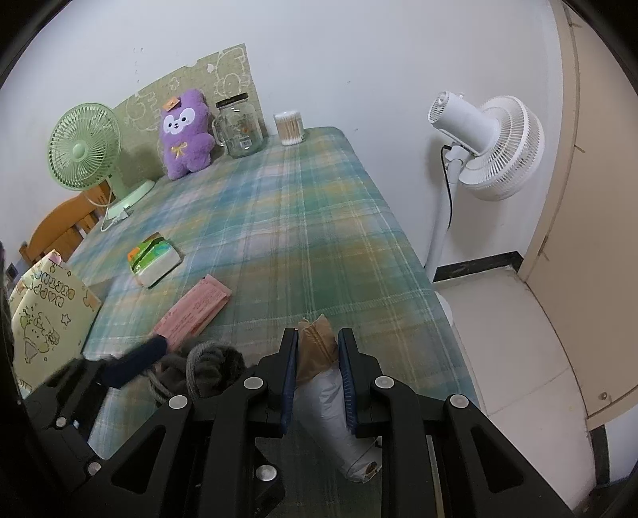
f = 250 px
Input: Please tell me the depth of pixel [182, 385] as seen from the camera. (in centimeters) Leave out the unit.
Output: 10.9
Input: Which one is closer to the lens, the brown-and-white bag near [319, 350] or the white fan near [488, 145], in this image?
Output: brown-and-white bag
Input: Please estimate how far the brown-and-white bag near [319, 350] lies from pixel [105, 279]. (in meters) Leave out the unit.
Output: 0.340
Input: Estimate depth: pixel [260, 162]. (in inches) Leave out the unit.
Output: 16.2
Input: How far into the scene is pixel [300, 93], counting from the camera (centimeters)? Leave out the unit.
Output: 47.6
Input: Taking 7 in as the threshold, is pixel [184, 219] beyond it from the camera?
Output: yes
